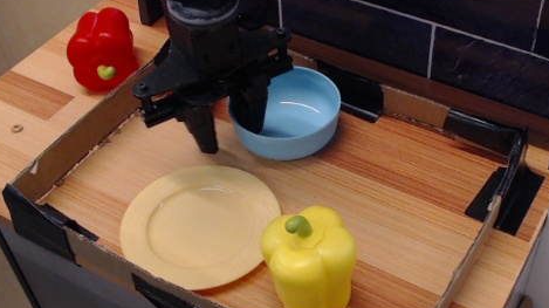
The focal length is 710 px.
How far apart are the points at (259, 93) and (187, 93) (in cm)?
4.6
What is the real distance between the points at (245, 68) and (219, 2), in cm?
6.7
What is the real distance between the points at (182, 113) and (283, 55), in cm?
7.4
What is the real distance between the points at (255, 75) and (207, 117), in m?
0.039
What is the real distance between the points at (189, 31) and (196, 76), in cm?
3.4
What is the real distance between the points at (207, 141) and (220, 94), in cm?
3.2
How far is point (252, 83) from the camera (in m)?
0.438
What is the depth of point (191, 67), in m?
0.422
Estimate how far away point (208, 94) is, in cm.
43.6
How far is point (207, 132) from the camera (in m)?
0.446
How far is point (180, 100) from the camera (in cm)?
42.5
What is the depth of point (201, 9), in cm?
38.2
